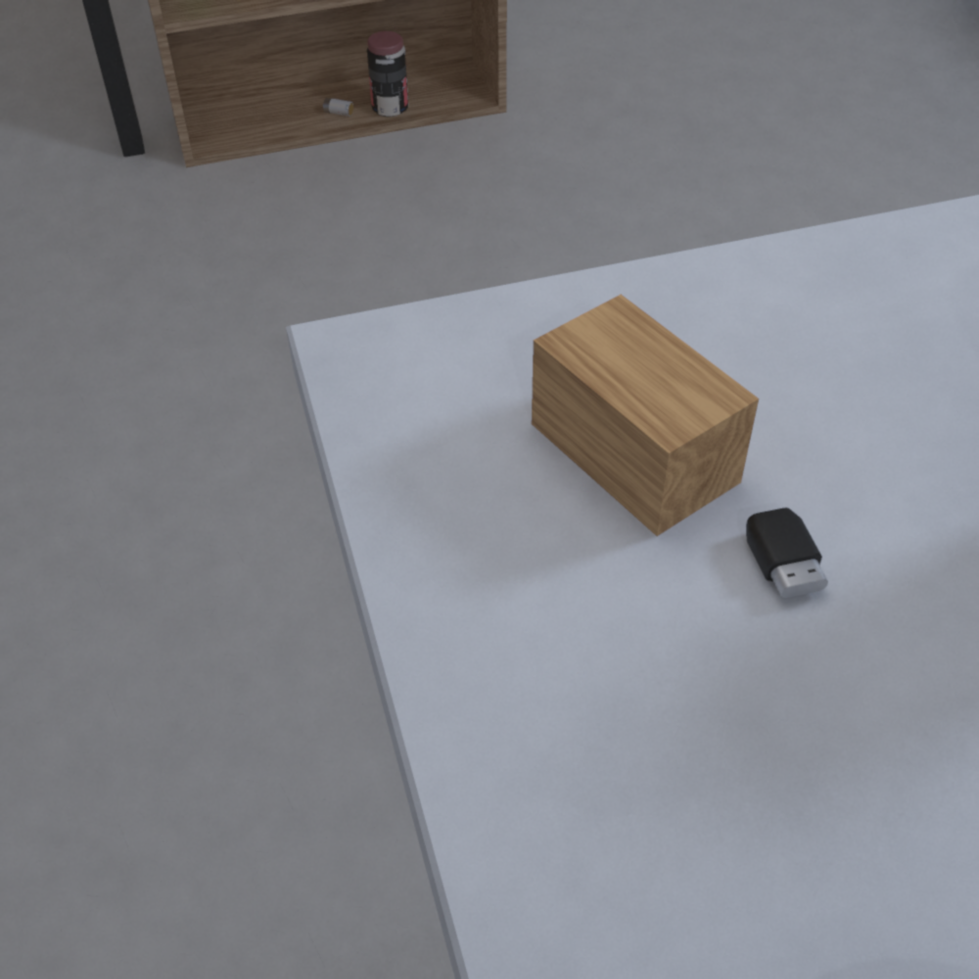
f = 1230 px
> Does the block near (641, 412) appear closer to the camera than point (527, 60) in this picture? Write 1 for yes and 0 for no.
1
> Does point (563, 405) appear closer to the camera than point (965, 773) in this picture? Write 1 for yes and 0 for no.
0
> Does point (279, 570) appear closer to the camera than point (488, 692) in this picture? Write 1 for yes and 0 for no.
0
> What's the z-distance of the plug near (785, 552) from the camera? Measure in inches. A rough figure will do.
Roughly 17 in
